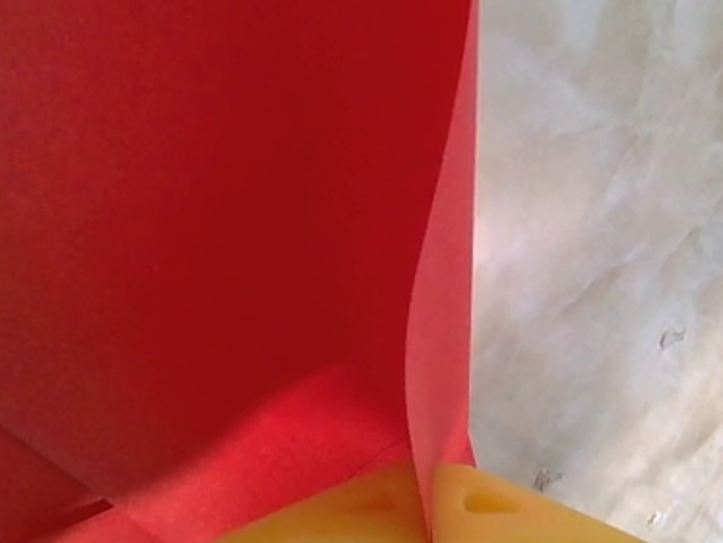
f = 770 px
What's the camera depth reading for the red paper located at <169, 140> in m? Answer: 0.084 metres
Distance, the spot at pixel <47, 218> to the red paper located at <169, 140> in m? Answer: 0.015 metres
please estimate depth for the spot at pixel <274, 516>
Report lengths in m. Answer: 0.078 metres
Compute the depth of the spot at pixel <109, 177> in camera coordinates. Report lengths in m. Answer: 0.082 metres
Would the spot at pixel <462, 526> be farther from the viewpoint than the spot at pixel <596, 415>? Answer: no
